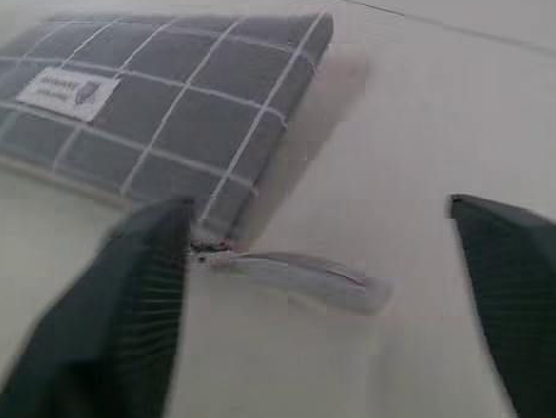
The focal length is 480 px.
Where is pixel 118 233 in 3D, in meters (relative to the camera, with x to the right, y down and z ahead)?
(-0.026, 0.004, 0.078)

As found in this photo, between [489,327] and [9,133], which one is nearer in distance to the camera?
[489,327]

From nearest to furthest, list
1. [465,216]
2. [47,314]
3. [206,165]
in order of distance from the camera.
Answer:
[47,314], [465,216], [206,165]

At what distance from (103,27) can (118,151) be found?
0.100 meters

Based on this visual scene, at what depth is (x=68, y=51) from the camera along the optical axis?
25.0 centimetres

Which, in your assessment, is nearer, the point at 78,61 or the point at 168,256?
the point at 168,256

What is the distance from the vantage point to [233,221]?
17.9 centimetres

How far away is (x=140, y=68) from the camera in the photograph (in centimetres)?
23.0

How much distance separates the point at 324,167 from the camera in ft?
0.701

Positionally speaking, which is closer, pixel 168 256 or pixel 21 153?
pixel 168 256

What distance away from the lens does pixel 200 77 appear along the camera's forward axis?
220 mm

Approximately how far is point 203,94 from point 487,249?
157 millimetres

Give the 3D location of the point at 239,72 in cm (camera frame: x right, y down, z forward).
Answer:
(-1.8, -6.4, 21.9)

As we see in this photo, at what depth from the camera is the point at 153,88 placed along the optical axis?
0.723ft

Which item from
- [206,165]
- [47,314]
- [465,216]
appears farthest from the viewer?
[206,165]

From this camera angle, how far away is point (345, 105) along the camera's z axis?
241mm

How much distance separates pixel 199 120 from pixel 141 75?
0.046 m

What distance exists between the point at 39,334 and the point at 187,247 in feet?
0.121

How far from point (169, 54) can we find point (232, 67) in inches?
1.43

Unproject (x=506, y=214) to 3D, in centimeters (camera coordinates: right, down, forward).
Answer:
(3.9, 0.1, 8.2)

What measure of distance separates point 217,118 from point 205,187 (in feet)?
0.119

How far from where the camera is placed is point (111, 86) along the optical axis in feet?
0.740

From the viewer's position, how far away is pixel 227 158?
0.192 metres
